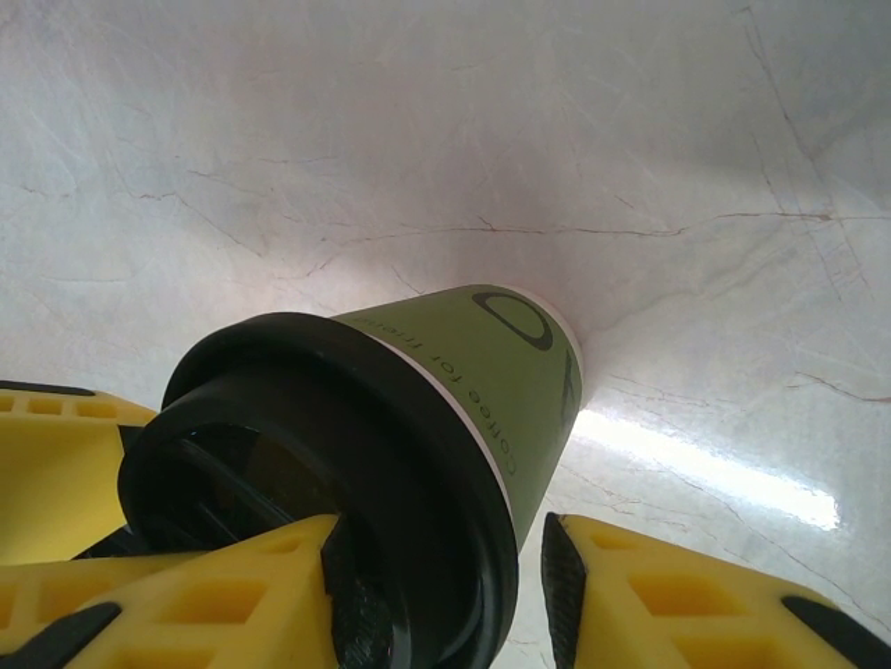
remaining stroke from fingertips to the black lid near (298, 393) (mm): 14
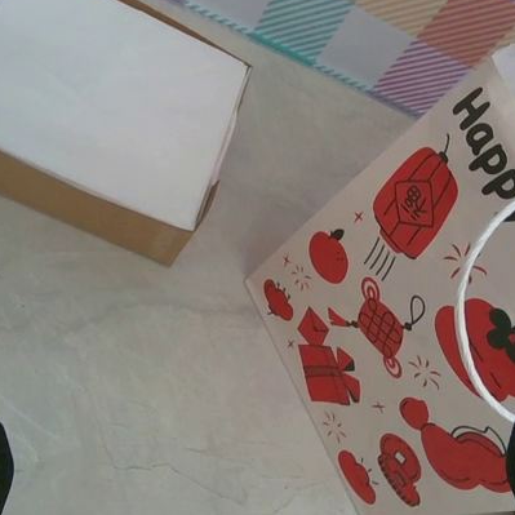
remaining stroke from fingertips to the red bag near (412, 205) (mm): 188
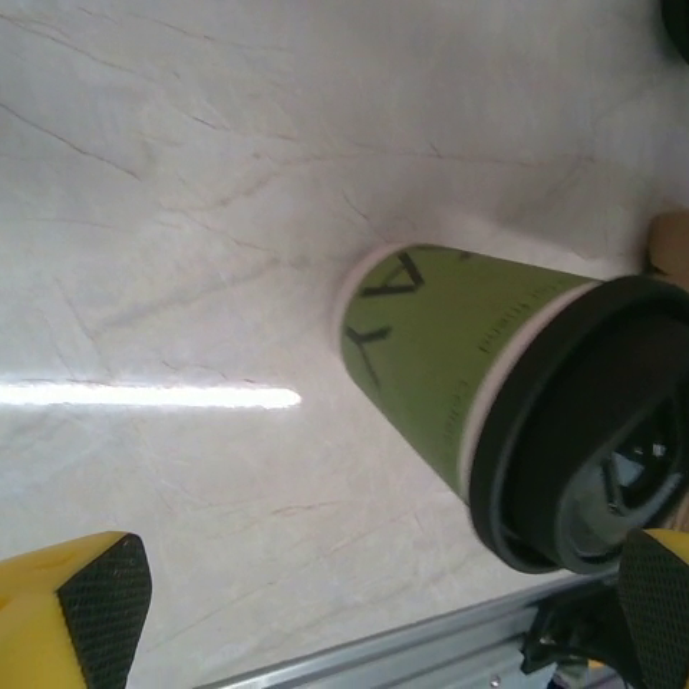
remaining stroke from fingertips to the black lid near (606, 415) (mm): 36
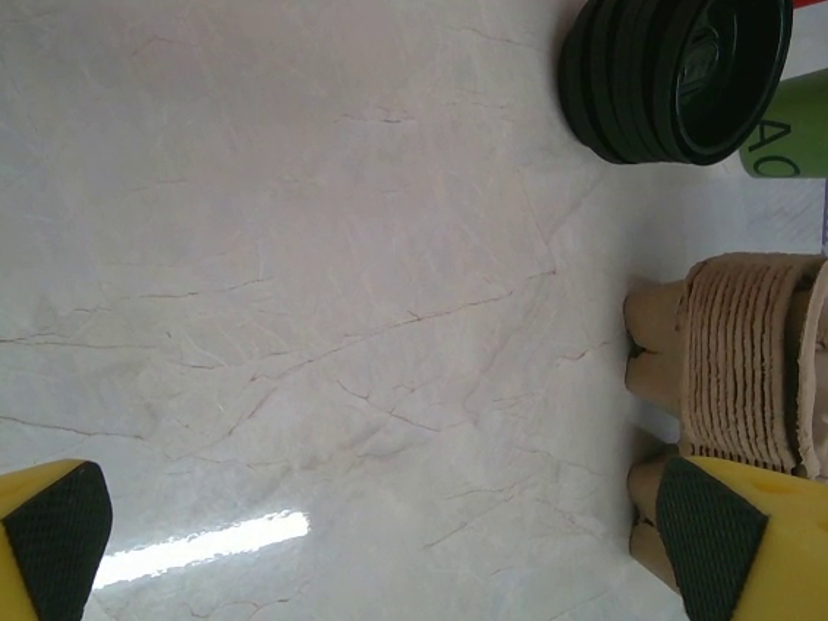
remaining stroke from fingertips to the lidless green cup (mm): 313
